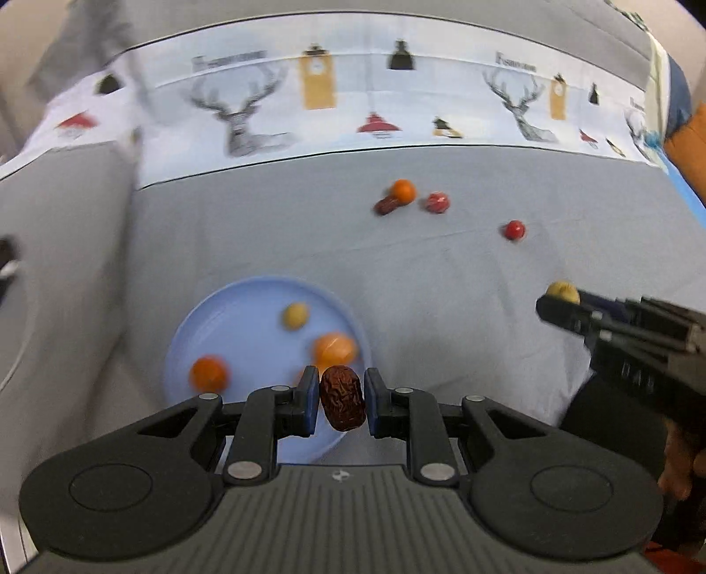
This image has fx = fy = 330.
the light blue plate at (247, 309) camera depth: 13.6 inches.
3D distance between the yellow fruit at (294, 316) and the grey cloth at (441, 287): 7.0 inches.
nearer to lens (the yellow fruit at (294, 316) / point (443, 97)): The yellow fruit at (294, 316).
farther from viewpoint the grey cloth at (441, 287) vs the wrinkled dark red date at (343, 404): The grey cloth.
far object the small red fruit at (513, 230) vs point (231, 291): The small red fruit at (513, 230).
the mottled red fruit at (438, 203) distance from viewpoint: 17.1 inches.
